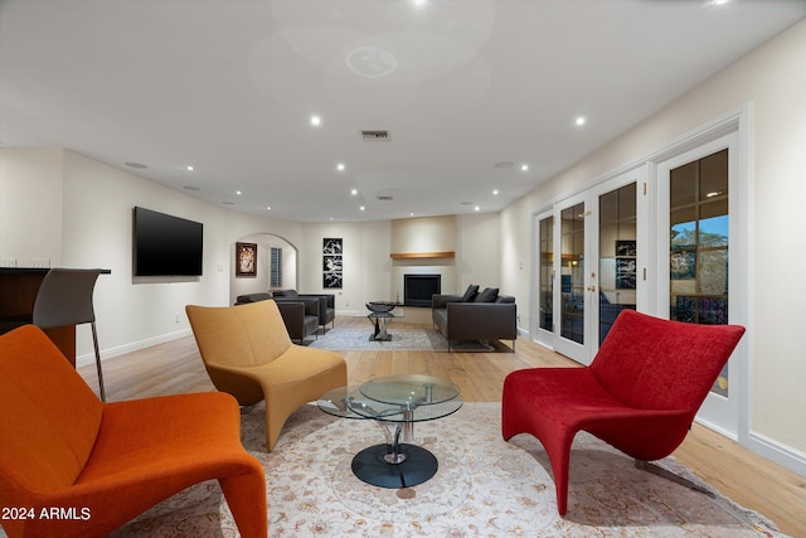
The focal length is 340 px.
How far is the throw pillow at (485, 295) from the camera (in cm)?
535.9
